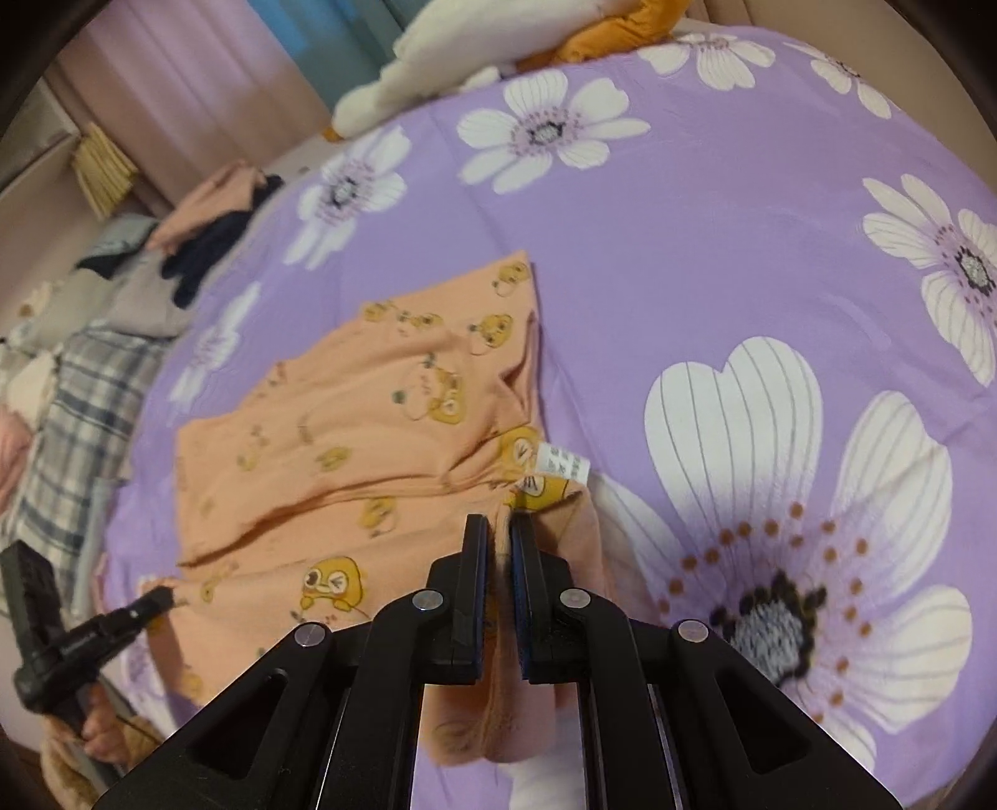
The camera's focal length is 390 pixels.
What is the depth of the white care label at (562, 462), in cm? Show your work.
Physical span ≈ 2.1 cm
Edge pixels: (536, 456), (589, 470)
Apparent span = sqrt((589 - 536)^2 + (470 - 456)^2) = 55 px
Depth = focal length * physical span / apparent span = 390 * 2.1 / 55 = 14.9 cm
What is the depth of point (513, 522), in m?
0.112
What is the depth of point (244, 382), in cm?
35.4
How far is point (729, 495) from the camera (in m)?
0.130
